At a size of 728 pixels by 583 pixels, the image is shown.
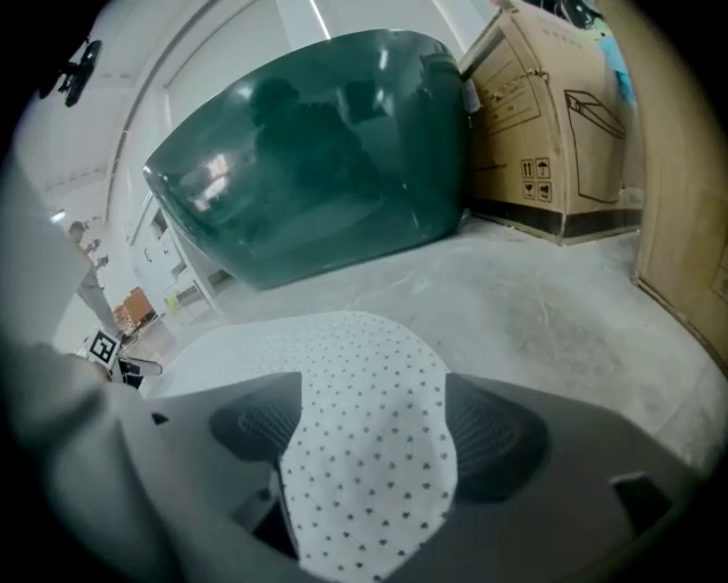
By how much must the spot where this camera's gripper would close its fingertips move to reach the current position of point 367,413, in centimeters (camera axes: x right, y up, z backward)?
(0.5, -5.2, -2.1)

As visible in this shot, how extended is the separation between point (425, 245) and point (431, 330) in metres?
0.317

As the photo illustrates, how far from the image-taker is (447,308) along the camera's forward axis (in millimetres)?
219

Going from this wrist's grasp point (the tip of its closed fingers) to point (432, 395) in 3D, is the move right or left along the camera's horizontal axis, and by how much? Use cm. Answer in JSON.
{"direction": "right", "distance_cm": 5.9}

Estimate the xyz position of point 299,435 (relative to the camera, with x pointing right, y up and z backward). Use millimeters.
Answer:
(-64, -130, -121)

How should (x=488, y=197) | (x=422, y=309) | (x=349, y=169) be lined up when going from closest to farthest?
(x=422, y=309)
(x=349, y=169)
(x=488, y=197)

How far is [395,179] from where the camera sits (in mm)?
328

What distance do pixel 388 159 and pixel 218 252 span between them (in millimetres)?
537

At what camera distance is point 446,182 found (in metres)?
0.347

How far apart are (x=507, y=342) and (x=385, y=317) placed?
155 mm

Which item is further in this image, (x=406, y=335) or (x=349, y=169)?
(x=349, y=169)

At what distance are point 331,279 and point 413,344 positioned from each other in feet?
0.992

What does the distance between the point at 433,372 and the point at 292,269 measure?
0.451 metres

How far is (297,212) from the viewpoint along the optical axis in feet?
1.182

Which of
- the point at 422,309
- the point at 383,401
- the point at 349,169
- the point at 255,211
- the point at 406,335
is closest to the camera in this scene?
the point at 383,401

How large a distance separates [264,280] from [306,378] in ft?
1.443

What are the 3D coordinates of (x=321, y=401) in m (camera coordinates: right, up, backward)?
(-0.048, -0.109, -0.149)

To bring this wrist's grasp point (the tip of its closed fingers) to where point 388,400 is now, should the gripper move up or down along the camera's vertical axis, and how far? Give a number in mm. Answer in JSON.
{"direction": "down", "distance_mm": 42}

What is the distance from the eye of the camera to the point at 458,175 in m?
0.349

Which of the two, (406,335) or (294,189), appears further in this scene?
(294,189)

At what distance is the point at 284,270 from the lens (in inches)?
18.50

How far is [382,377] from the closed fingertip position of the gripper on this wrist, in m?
0.061

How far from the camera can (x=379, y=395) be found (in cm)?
14.0

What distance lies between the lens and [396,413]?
0.122 m

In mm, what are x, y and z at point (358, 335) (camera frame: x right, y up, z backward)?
(-15, -58, -219)

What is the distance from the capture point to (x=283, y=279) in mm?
495

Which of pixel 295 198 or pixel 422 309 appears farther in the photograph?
pixel 295 198
